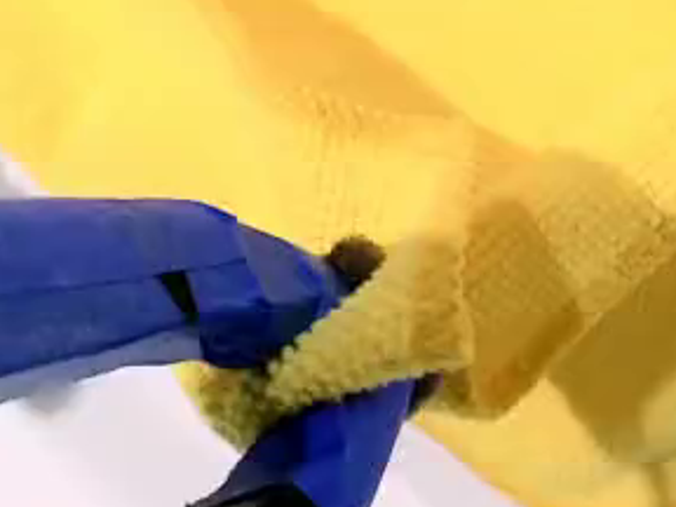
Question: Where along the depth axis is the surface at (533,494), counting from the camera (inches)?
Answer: 8.5 in

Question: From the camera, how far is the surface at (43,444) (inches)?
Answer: 13.0 in

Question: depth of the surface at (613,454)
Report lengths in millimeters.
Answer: 199 mm

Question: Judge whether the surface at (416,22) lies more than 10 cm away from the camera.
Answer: yes

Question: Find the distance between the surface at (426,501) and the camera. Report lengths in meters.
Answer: 0.239 m

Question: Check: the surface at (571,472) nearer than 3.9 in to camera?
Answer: no

